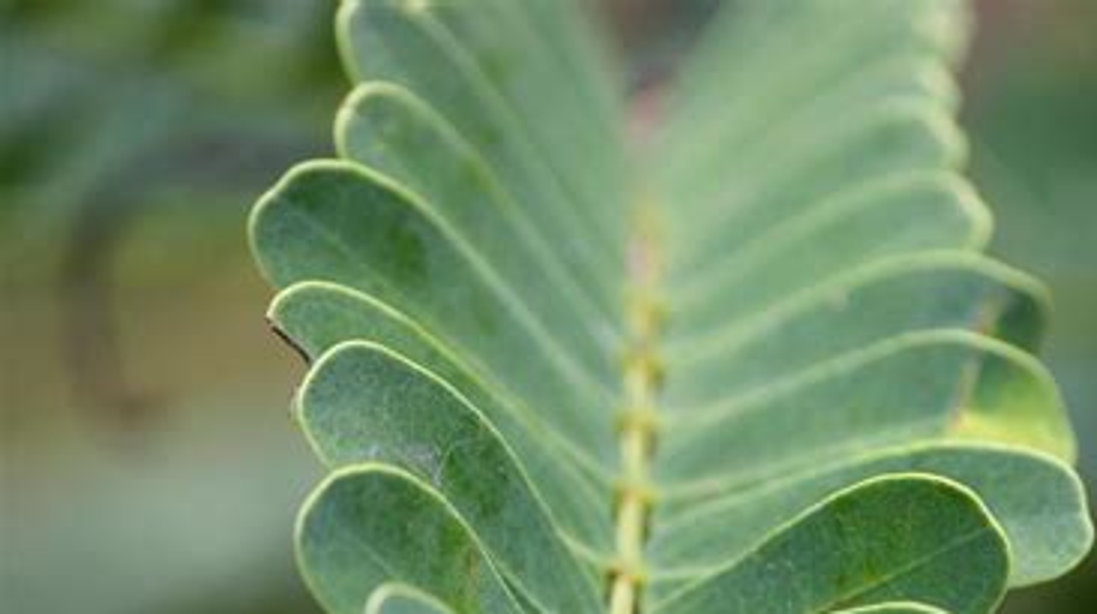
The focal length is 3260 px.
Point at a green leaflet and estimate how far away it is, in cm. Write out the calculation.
Position in the image: (975, 465)
Edge pixels: (651, 537), (1083, 495)
Apparent size = √((1083 - 651)² + (537 - 495)²) = 434 px
Real size ≈ 2.3 cm
Depth = focal length · real size / apparent size = 3260 · 2.3 / 434 = 17.3 cm
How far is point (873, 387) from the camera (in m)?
0.19
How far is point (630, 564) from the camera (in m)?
0.18
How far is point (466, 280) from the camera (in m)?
0.19
